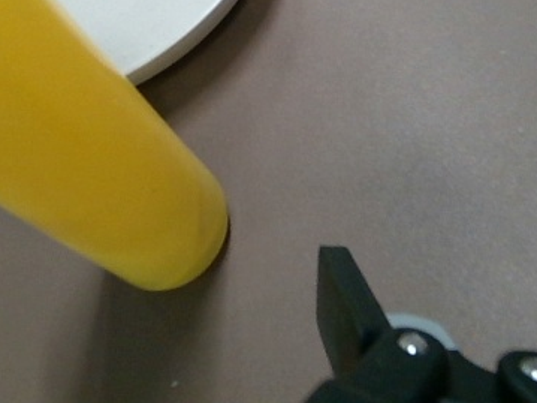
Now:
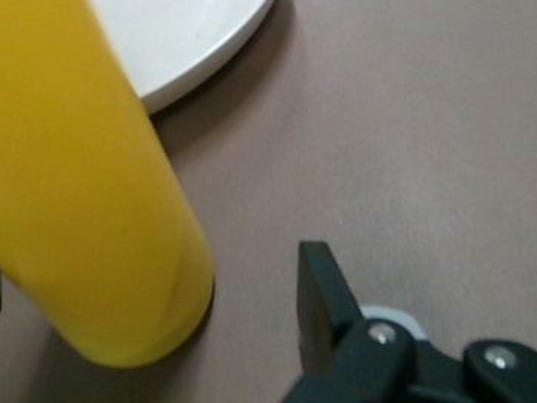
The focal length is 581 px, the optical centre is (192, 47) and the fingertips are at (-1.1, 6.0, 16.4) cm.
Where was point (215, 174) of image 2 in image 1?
[232, 108]
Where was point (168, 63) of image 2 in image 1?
[181, 14]
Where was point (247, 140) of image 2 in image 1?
[257, 72]
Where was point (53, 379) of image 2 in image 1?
[118, 301]
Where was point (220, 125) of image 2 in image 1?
[233, 63]
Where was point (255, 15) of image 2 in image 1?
out of view
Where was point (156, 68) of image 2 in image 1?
[171, 19]
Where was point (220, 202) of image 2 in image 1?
[238, 133]
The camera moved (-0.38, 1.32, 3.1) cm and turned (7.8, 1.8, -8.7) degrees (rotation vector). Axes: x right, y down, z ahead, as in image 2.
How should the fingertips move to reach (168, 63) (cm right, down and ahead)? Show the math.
In image 1: (181, 14)
Lens distortion: small
Without the rotation = (181, 14) rotated by (-7.8, -1.8, 8.7) degrees = (162, 90)
Parallax in y = 90 − 63 = 27 px
Pixels from centre = 90 − 47 = 43 px
Depth = (focal length × move down − pixels from centre × move ahead) ÷ parallax = (581 × 1.32 − 43 × 3.1) ÷ 27 = (766.92 − 133.3) ÷ 27 = 633.62 ÷ 27 = 23.5 cm
Right of the camera = (x − centre x) × depth ÷ focal length = (168 − 192) × 23.5 ÷ 581 = -1.0 cm
Down from the camera = (y − centre y) × depth ÷ focal length = (63 − 47) × 23.5 ÷ 581 = 0.6 cm
From the fingertips = (right, down, depth) − fingertips = (-1.0, 0.6, 23.5) − (-1.1, 6.0, 16.4) = (0.1, -5.4, 7.1) cm
Between the fingers? no
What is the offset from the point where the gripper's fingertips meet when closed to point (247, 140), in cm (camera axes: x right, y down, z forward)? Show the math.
In image 1: (257, 72)
Lens distortion: small
Without the rotation = (257, 72) rotated by (-7.8, -1.8, 8.7) degrees = (229, 160)
Parallax in y = 160 − 140 = 20 px
Pixels from centre = 160 − 47 = 113 px
Depth = (focal length × move down − pixels from centre × move ahead) ÷ parallax = (581 × 1.32 − 113 × 3.1) ÷ 20 = (766.92 − 350.3) ÷ 20 = 416.62 ÷ 20 = 20.8 cm
Right of the camera = (x − centre x) × depth ÷ focal length = (247 − 192) × 20.8 ÷ 581 = 2.0 cm
Down from the camera = (y − centre y) × depth ÷ focal length = (140 − 47) × 20.8 ÷ 581 = 3.3 cm
From the fingertips = (right, down, depth) − fingertips = (2.0, 3.3, 20.8) − (-1.1, 6.0, 16.4) = (3.1, -2.7, 4.4) cm
Between the fingers? no
